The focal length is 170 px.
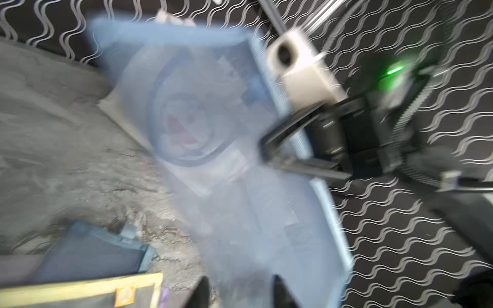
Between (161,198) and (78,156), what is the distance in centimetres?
14.0

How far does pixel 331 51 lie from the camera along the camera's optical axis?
0.606 metres

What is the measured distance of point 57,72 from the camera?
0.288 meters

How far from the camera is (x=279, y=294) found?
0.075m

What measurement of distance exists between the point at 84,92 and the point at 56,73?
4.1 centimetres

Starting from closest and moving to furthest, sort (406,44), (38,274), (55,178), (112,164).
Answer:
1. (38,274)
2. (55,178)
3. (112,164)
4. (406,44)

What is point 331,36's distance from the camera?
60.0 cm

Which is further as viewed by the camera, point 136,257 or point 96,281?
point 136,257

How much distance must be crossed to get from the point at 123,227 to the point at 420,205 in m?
0.698

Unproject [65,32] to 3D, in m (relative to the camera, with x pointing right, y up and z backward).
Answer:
(-0.329, 0.198, -0.318)

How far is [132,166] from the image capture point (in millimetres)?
316

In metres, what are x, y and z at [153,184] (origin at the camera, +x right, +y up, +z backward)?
(-0.171, -0.069, -0.332)

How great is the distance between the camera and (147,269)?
0.877 feet

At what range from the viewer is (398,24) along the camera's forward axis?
513 millimetres

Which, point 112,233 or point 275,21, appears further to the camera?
point 275,21

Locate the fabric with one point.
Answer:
(240, 218)

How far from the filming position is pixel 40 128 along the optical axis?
245 millimetres

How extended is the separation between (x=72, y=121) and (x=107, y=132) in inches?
1.82
